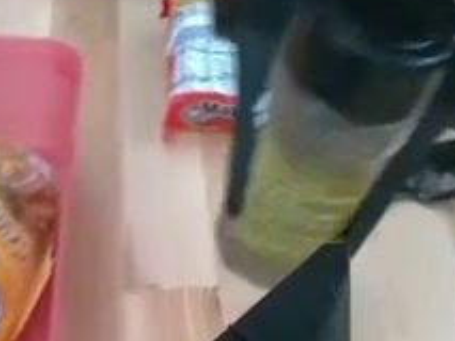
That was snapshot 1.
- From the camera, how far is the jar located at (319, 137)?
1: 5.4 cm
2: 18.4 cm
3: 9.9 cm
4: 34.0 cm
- 2
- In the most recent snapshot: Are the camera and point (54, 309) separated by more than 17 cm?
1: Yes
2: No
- 1
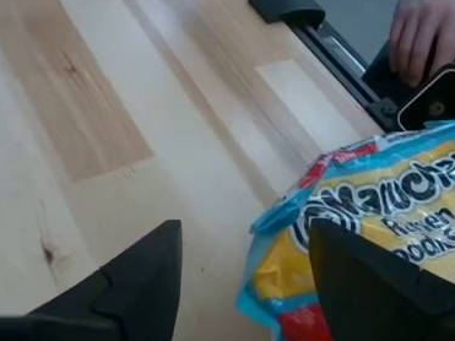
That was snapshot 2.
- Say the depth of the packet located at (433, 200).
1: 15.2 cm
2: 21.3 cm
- 1
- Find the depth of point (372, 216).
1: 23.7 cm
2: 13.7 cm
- 2
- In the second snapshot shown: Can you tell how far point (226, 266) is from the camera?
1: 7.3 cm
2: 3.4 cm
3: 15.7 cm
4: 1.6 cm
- 3
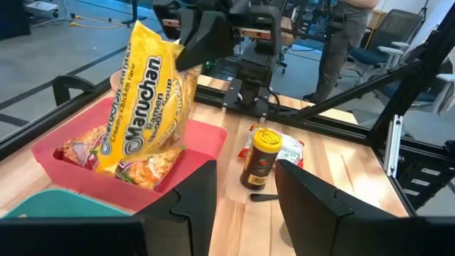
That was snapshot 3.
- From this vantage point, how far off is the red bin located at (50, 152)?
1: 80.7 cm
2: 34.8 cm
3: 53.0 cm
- 2
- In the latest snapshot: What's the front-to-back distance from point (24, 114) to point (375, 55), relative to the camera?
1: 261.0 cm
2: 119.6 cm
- 2
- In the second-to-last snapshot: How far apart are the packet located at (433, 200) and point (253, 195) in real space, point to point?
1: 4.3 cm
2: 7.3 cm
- 2
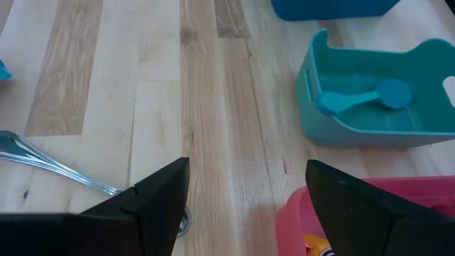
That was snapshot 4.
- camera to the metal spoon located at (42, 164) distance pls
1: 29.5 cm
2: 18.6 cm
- 2
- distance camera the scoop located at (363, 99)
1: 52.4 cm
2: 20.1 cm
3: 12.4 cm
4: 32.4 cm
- 2
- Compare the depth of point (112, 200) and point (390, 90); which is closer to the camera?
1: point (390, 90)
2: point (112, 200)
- 2
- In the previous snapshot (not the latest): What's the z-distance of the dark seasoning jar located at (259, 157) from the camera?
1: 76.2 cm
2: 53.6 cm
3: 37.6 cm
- 3
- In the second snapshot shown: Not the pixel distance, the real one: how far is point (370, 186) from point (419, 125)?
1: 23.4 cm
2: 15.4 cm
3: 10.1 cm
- 3
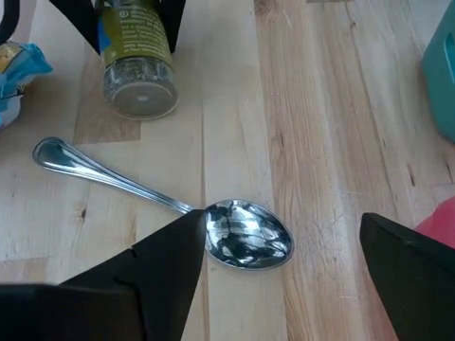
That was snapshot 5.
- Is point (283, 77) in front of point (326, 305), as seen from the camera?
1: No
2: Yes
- 1
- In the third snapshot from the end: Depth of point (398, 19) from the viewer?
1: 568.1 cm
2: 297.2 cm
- 2
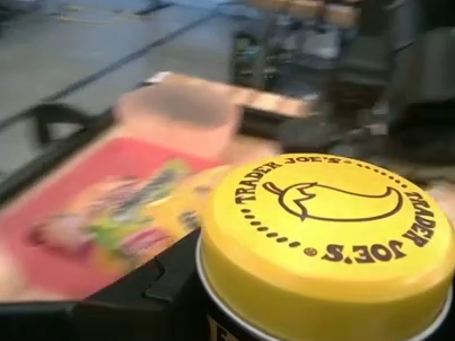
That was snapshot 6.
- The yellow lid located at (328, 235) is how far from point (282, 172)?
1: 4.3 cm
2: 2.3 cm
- 2
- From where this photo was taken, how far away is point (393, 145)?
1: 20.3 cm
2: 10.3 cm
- 1
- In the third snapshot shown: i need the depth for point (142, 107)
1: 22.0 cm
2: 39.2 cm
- 1
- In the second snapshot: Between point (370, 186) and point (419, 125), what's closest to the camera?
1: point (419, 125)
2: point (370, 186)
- 2
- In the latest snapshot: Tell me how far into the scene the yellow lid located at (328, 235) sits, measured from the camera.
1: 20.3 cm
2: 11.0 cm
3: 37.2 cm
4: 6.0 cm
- 4
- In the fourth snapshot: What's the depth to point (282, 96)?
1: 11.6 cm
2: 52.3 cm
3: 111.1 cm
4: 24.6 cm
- 4
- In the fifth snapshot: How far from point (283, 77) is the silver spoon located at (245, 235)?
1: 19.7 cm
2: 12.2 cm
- 2
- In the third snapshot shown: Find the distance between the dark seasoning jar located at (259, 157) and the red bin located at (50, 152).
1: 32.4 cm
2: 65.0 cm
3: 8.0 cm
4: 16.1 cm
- 1
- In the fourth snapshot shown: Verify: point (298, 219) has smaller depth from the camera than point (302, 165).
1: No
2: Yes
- 2
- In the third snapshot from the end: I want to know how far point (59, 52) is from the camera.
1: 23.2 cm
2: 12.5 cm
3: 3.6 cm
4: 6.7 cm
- 1
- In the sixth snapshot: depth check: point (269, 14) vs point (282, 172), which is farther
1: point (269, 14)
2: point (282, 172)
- 1
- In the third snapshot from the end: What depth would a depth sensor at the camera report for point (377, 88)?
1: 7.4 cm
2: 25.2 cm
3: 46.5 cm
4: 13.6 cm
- 2
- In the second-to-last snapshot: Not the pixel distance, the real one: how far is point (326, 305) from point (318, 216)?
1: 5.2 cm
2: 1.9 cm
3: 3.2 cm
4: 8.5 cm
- 1
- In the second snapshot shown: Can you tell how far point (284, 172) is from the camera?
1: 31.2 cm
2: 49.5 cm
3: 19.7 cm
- 3
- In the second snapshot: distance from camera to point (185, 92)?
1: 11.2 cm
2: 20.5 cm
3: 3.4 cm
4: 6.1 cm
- 2
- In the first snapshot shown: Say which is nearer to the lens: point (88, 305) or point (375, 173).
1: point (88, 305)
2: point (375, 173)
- 2
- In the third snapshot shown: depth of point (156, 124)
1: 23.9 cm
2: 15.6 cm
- 1
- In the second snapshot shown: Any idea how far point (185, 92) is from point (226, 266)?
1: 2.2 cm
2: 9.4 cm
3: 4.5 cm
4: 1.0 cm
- 2
